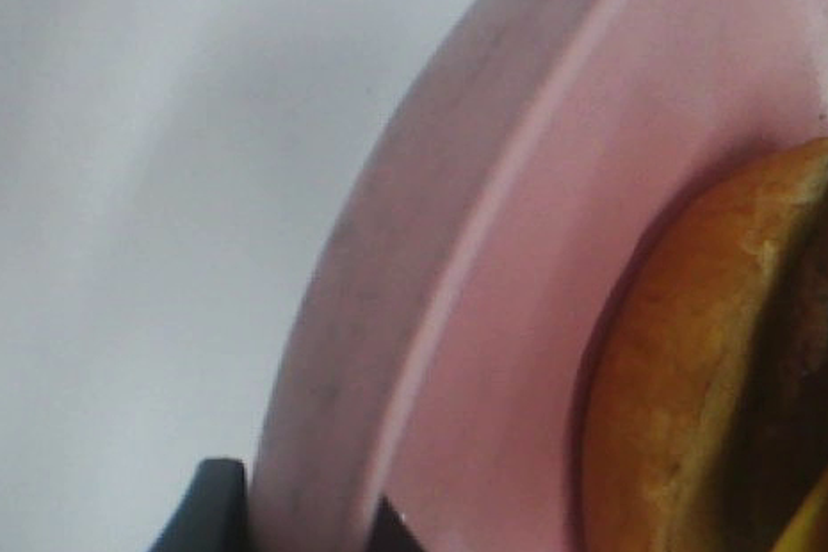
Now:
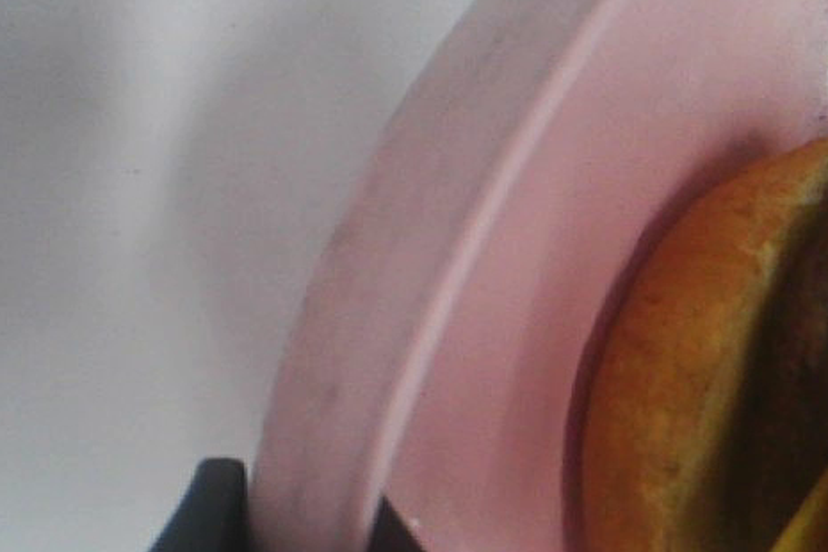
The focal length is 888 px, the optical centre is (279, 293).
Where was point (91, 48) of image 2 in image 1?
out of view
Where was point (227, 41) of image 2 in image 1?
out of view
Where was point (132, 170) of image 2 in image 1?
out of view
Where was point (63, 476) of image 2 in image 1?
out of view
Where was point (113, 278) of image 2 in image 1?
out of view
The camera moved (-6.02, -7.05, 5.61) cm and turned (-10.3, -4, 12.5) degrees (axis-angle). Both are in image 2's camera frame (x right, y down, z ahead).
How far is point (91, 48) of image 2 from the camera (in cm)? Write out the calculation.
Match in image 1: out of view, so can't triangulate
Depth by eye ≈ 16.2 cm
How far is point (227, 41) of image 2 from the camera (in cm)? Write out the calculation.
Match in image 1: out of view, so can't triangulate
Depth by eye ≈ 17.8 cm
